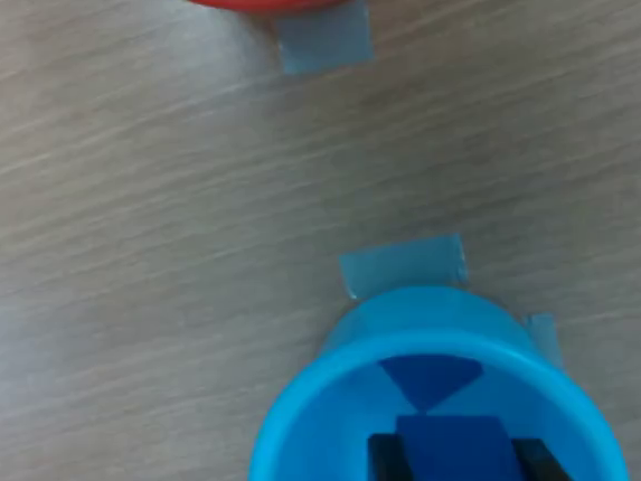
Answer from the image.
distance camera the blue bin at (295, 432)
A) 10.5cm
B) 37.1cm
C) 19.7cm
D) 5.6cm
C)
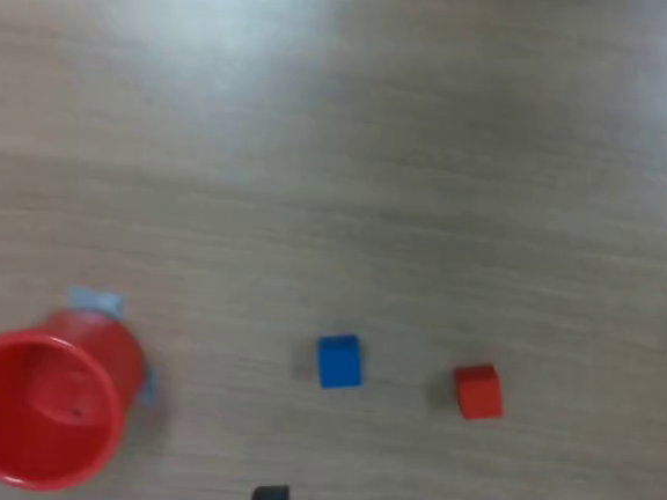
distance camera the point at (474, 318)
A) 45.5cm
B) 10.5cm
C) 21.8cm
A)
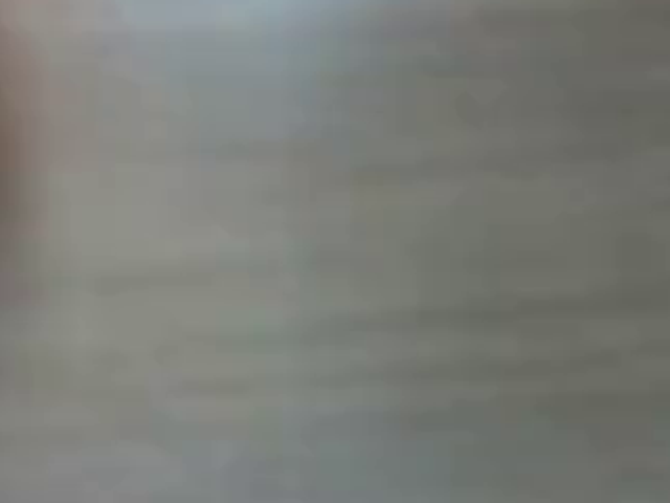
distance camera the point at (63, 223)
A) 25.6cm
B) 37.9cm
A)
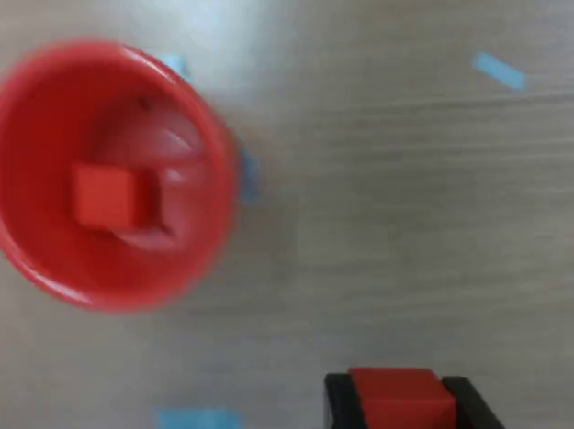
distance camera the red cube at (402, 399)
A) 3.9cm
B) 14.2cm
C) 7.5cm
B)
